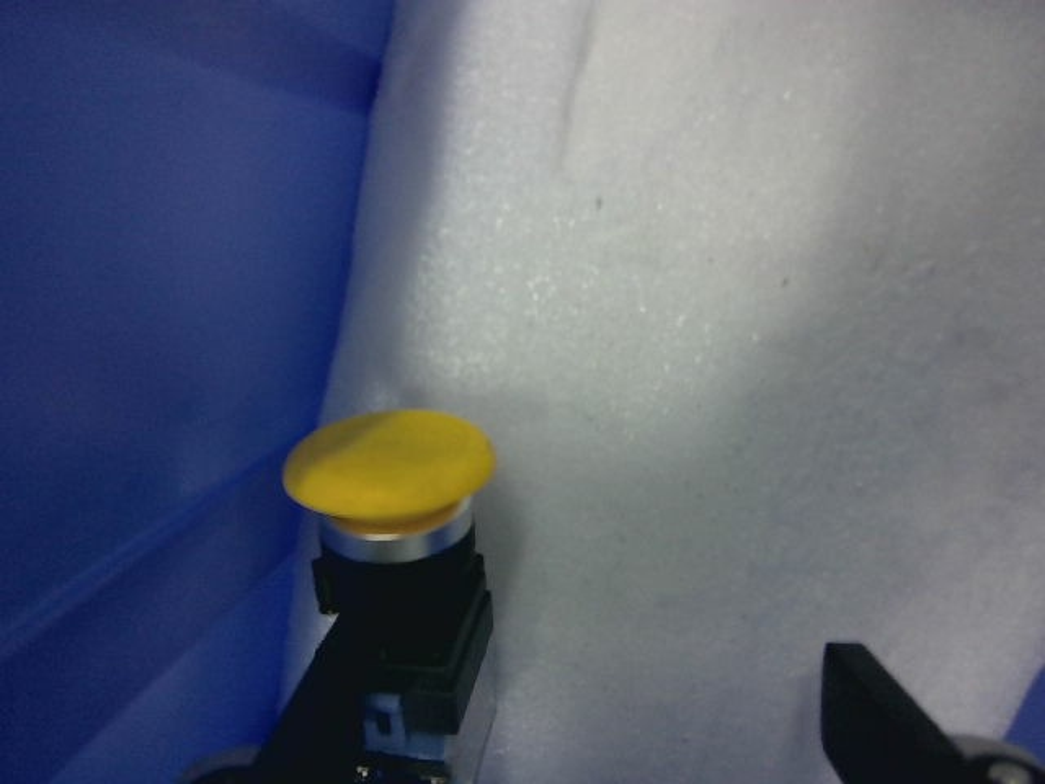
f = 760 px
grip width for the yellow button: 3.8 cm
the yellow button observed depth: 13.7 cm
